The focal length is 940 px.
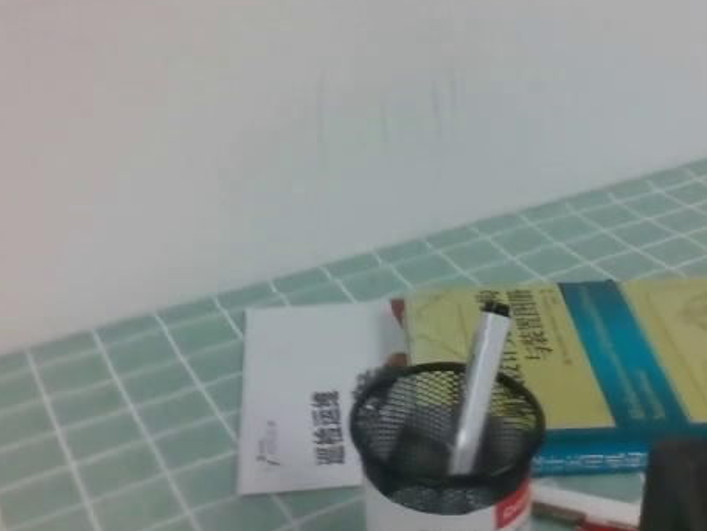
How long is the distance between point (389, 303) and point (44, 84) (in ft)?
0.937

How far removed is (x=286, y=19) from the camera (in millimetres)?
659

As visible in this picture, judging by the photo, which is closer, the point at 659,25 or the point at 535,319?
the point at 535,319

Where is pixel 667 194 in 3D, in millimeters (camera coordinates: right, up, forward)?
(285, 64, 863)

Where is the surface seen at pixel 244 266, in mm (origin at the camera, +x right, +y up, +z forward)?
(-84, -1, 728)

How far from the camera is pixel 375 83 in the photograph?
71.1cm

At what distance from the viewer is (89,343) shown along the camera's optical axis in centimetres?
68.5

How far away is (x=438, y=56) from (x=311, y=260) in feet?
0.610

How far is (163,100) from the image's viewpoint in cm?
64.3

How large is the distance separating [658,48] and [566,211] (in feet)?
0.514

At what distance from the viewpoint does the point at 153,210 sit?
2.213 ft

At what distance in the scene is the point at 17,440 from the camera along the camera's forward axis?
59.0cm

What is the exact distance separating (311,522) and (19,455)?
7.62 inches

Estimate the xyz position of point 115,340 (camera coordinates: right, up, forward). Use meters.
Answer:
(-0.173, -0.055, 0.687)

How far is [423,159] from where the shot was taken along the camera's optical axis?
761 mm

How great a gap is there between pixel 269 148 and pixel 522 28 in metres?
0.225

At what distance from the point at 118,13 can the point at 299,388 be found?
267mm

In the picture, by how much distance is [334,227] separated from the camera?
2.462 feet

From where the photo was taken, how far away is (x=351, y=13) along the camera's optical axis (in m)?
0.679
